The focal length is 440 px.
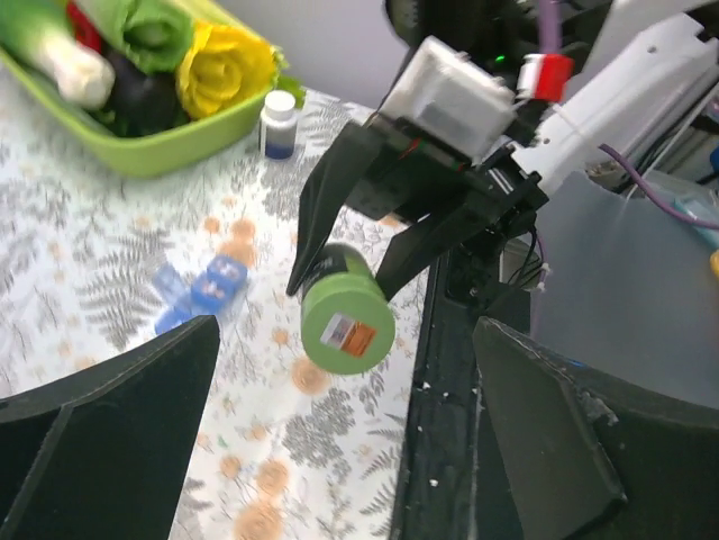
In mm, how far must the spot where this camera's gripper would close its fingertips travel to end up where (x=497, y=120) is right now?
110

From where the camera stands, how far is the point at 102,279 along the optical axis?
1.562 ft

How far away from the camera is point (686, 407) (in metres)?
0.075

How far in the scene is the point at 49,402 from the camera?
75 mm

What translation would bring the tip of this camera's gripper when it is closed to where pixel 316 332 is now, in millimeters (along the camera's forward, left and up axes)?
(77, 16, -12)

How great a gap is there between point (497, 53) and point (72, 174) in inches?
20.29

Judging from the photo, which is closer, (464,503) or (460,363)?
(464,503)

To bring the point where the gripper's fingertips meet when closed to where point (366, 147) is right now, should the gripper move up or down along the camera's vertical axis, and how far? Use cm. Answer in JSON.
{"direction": "up", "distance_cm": 8.4}

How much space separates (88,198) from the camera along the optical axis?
1.745ft

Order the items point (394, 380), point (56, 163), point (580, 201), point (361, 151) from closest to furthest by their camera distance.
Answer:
point (361, 151) < point (394, 380) < point (56, 163) < point (580, 201)

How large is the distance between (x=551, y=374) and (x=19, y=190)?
2.039 feet

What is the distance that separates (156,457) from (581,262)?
2.177ft

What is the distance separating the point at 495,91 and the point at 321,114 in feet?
1.886

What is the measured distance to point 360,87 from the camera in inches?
30.26

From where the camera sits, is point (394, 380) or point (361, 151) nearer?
point (361, 151)

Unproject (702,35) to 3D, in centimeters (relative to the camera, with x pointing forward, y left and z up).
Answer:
(39.8, -32.1, 21.7)

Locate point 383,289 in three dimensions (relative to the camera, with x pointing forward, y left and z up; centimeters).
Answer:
(29.1, -2.2, -1.0)

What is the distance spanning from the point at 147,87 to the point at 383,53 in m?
0.381

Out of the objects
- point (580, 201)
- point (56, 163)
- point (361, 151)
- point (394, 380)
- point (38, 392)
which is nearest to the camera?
point (38, 392)

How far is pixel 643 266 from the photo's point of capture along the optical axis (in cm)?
66.6

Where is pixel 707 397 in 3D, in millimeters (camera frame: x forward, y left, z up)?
(551, -452, -156)

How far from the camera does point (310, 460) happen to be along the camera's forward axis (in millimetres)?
415

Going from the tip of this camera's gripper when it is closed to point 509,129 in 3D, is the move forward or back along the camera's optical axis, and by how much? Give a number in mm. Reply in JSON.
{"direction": "forward", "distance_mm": 42}

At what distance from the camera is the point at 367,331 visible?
229mm

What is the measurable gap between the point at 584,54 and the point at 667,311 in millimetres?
485

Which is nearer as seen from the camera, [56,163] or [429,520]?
[429,520]

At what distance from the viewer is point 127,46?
0.480 metres
